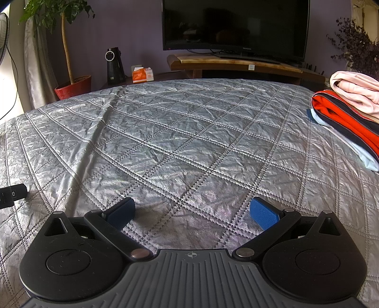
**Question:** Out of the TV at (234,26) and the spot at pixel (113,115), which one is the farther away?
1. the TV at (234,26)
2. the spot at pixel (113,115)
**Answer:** 1

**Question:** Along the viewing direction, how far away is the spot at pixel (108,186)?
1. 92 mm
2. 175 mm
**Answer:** 2

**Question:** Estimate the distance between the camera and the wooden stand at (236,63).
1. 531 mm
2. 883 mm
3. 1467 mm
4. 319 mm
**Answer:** 2

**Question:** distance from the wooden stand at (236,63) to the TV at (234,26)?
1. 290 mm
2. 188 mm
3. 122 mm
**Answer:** 1

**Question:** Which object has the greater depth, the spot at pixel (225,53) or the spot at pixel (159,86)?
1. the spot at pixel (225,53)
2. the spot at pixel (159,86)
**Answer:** 1

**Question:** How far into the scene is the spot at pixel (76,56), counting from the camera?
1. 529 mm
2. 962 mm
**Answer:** 2

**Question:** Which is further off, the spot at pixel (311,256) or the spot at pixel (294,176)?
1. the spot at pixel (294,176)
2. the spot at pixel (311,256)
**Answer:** 1

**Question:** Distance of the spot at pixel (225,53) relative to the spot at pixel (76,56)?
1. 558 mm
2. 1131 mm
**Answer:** 2

